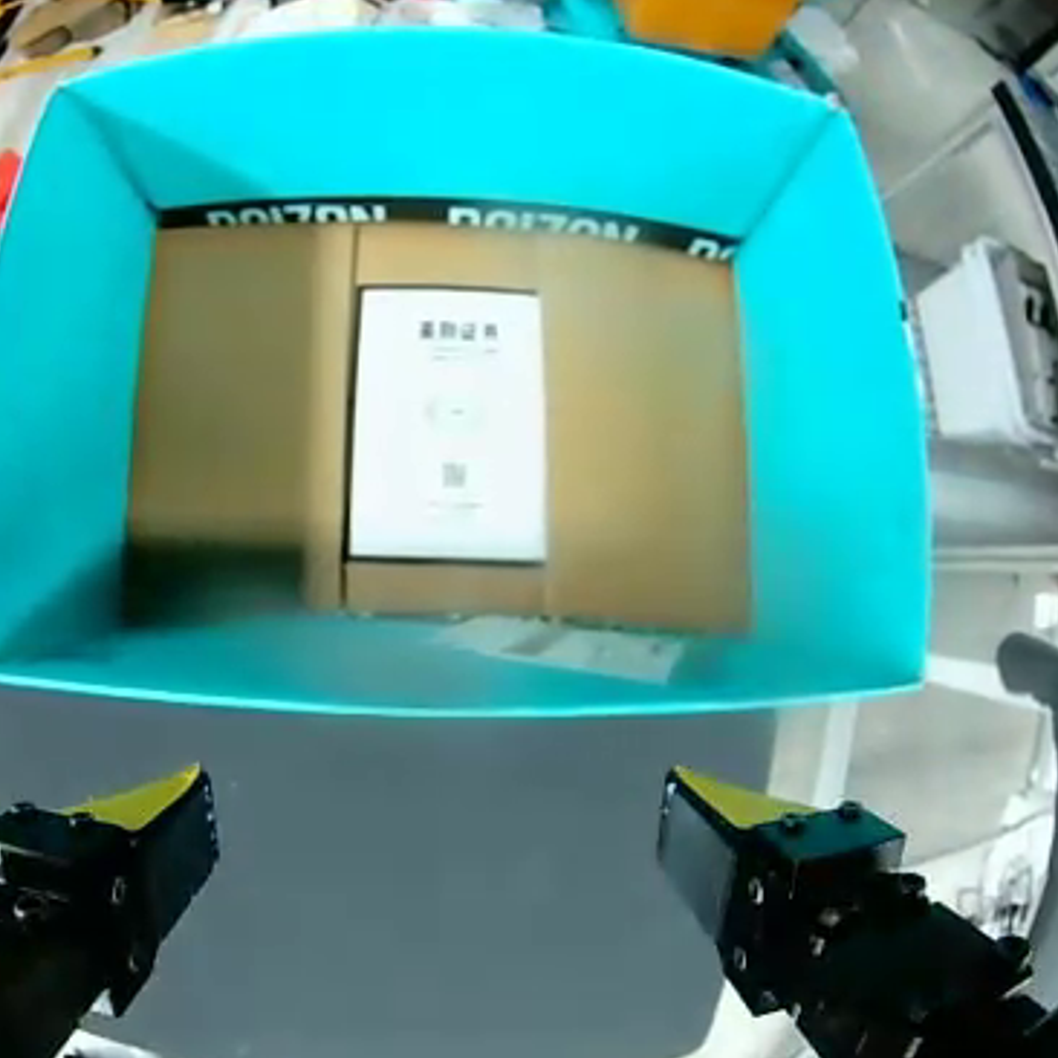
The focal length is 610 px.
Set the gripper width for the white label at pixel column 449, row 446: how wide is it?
Around 0.110 m
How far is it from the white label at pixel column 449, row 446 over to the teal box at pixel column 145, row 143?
Around 0.255 m
